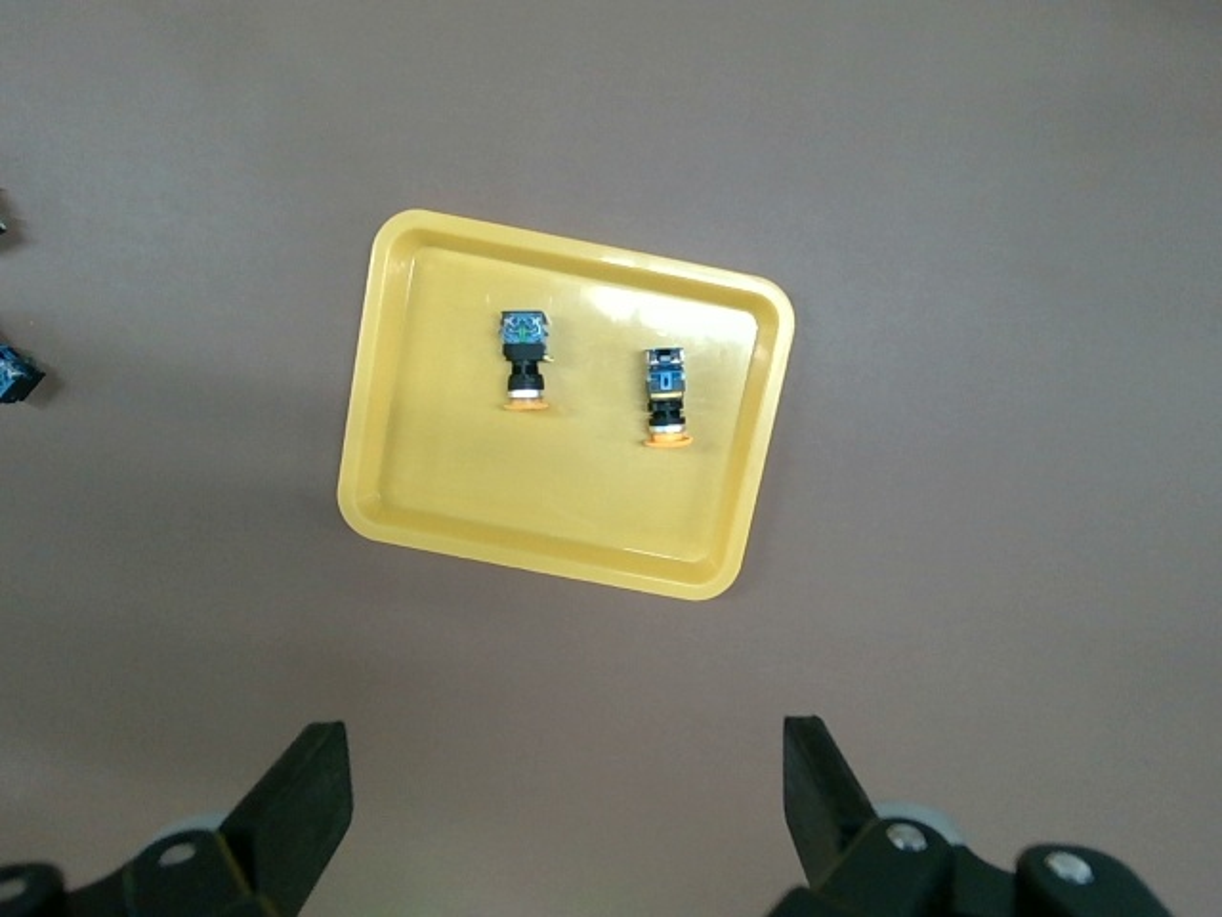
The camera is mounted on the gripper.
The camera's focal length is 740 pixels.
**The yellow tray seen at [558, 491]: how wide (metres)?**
0.332 m, roughly.

